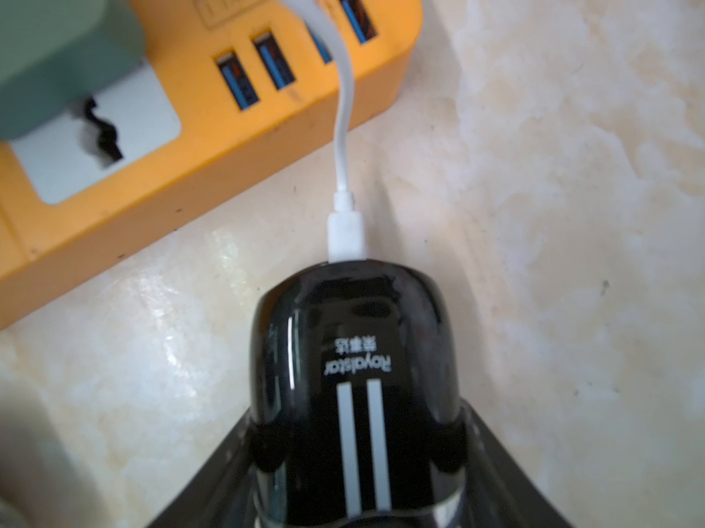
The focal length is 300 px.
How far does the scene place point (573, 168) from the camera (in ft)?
0.342

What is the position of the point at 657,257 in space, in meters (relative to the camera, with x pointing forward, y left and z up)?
(0.108, -0.114, 0.002)

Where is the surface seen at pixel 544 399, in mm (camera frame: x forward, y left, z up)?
(108, -70, -46)

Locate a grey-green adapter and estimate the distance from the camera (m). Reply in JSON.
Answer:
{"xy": [26, 60], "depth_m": 0.053}

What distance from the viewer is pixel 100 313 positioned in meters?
0.097

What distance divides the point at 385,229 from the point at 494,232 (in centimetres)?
3.9

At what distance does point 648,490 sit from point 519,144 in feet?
0.431

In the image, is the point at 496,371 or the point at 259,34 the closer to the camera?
the point at 259,34

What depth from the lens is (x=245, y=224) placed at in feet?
0.321

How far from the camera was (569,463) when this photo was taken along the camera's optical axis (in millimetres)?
111

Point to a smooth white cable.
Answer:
[341,137]

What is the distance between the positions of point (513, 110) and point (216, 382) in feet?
0.441

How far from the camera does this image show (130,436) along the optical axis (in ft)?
0.327

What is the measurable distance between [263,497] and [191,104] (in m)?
0.086

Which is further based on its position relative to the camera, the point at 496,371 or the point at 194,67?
the point at 496,371

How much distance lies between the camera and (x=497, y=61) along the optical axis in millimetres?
100

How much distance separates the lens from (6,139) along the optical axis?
0.063 metres

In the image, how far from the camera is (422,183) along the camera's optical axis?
10.1cm
